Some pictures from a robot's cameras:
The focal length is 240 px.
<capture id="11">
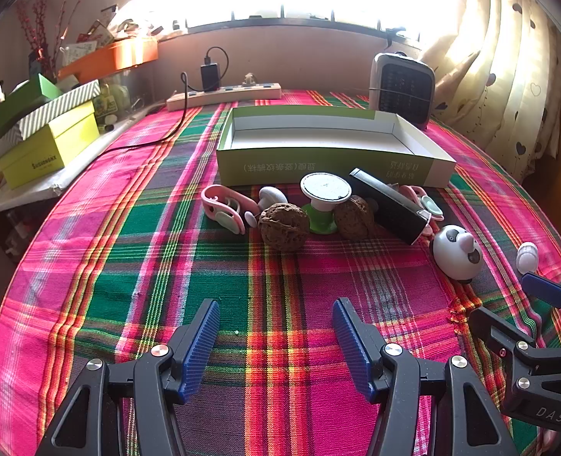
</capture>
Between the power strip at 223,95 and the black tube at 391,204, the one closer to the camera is the black tube.
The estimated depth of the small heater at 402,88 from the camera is 306 mm.
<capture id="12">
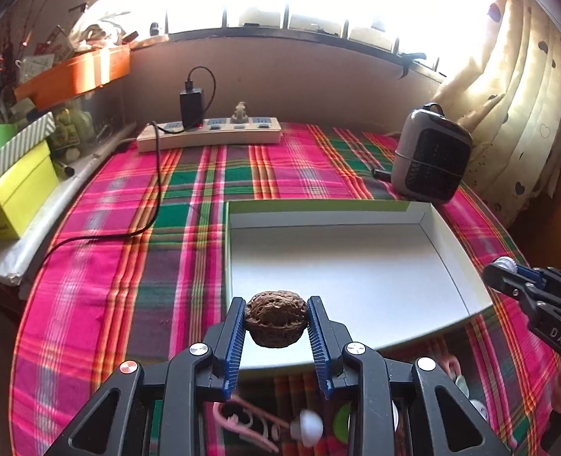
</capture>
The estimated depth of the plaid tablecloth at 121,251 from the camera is 198 mm.
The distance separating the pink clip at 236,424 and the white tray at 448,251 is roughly 261 mm.
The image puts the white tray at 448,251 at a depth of 219 mm.
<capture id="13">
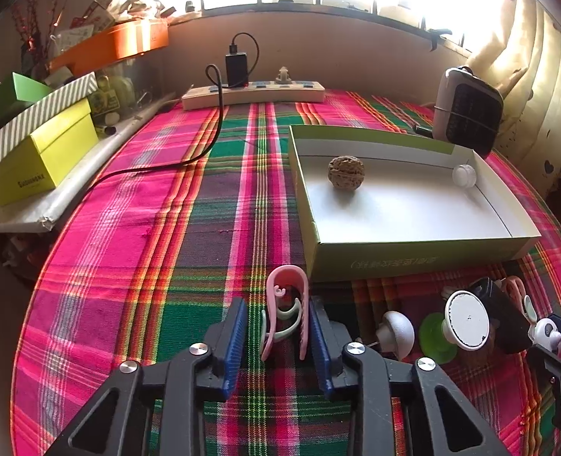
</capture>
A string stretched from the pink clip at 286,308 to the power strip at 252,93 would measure 368 mm.
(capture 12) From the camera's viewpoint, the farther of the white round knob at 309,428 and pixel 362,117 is pixel 362,117.
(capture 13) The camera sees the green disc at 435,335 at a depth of 104 mm.
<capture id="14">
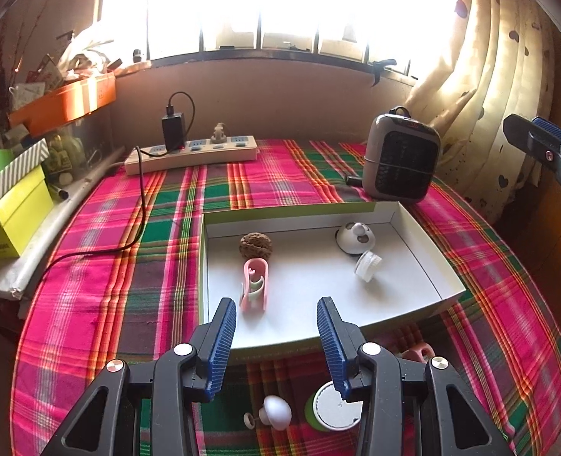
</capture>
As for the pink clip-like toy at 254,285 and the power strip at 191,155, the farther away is the power strip.
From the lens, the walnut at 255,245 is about 215 mm away.
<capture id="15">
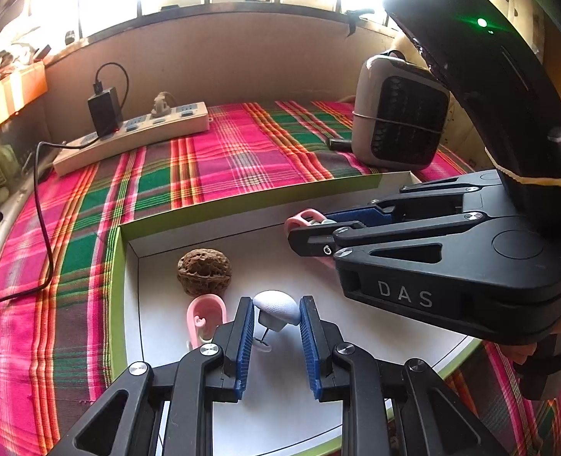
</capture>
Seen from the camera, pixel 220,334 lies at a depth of 84 mm.
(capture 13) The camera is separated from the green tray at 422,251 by 117 mm.
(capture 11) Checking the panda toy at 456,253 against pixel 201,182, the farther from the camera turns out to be pixel 201,182.
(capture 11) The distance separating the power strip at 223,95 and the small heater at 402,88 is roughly 351 mm.
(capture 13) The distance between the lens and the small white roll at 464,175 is 199 mm.
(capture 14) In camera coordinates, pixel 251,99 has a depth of 513 mm.
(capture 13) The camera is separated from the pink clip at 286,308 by 120 mm.
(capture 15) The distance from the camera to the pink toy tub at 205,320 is 109 mm.
